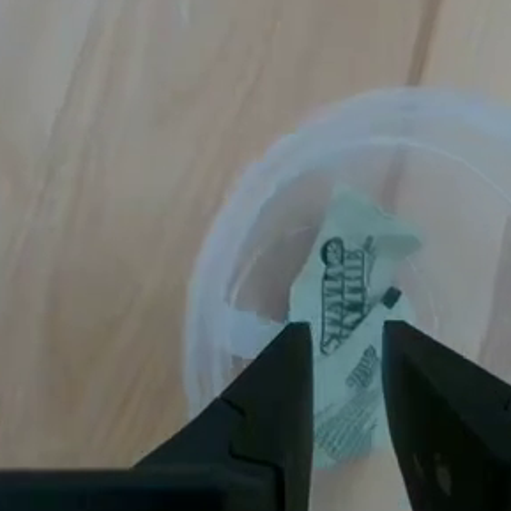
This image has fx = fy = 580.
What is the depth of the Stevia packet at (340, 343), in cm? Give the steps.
True size: about 7.6 cm
Endpoints: (314, 467), (371, 202)
Size in the image = sqrt((371 - 314)^2 + (467 - 202)^2) = 271 px
Distance from the camera = focal length * true size / size in the image = 580 * 7.6 / 271 = 16.3 cm
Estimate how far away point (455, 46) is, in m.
0.191
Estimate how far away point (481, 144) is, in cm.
19.1
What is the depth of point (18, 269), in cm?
13.7
